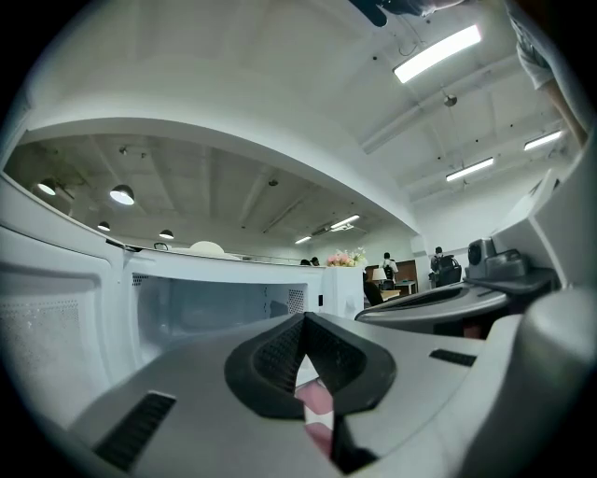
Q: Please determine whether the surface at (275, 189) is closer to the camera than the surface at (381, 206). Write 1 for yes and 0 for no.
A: 0
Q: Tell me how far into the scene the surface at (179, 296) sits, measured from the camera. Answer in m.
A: 0.31
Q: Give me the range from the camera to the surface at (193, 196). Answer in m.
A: 3.34
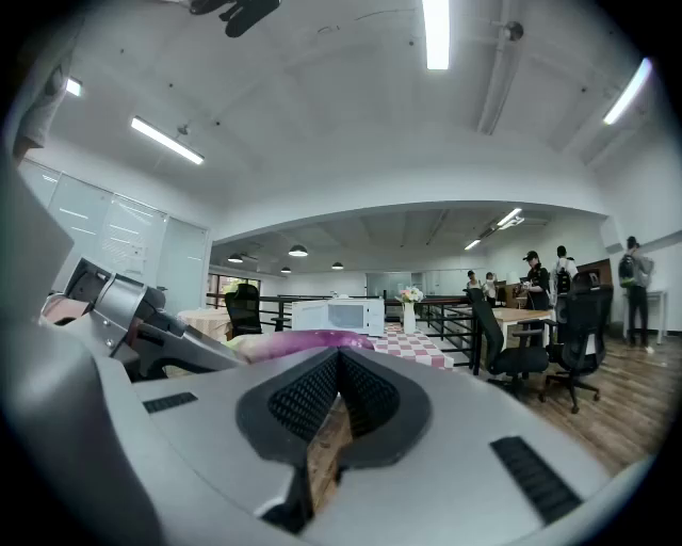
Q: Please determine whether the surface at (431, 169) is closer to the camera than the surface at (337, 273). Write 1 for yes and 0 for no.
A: 1
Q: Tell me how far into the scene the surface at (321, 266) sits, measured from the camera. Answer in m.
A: 6.23
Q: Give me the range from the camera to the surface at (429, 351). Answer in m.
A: 0.71
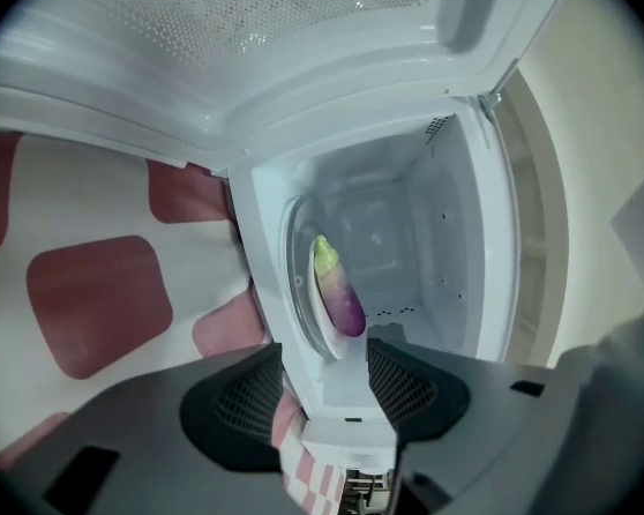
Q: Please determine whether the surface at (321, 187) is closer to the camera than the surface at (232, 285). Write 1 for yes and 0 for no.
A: 0
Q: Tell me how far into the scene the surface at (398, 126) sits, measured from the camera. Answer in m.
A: 0.11
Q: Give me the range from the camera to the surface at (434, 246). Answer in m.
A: 0.26
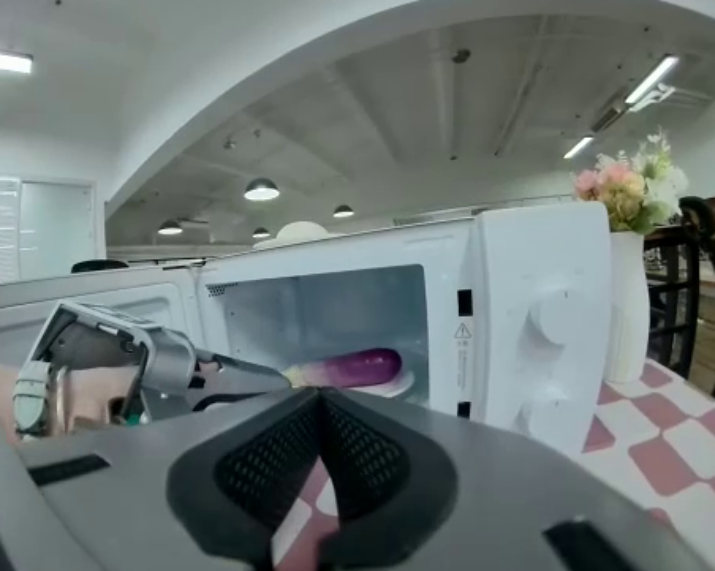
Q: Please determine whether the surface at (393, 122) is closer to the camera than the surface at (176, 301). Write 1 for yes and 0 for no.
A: 0
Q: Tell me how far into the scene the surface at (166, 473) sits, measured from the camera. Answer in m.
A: 0.04
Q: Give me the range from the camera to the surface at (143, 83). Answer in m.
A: 1.44
